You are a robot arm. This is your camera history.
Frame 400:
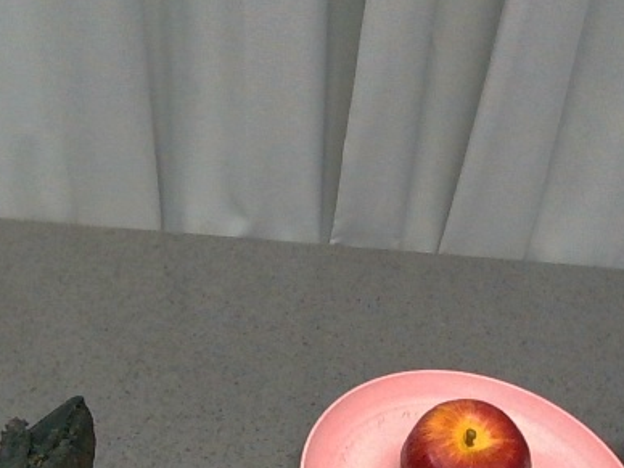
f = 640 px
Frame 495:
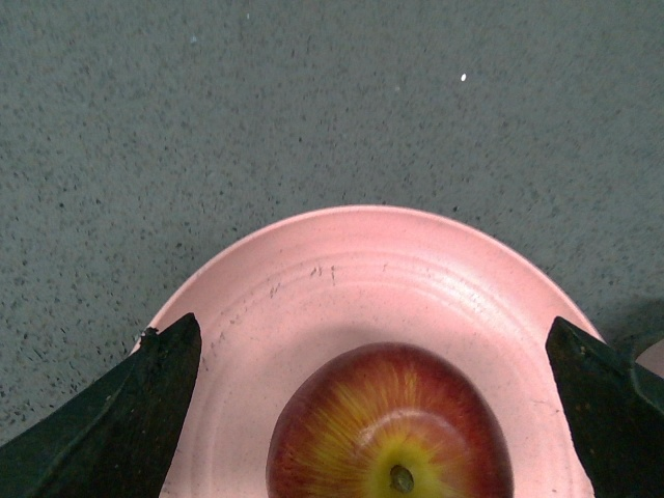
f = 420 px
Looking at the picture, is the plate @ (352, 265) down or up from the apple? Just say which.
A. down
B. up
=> B
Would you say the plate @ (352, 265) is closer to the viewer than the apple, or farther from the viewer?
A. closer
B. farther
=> B
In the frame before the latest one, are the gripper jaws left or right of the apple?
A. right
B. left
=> B
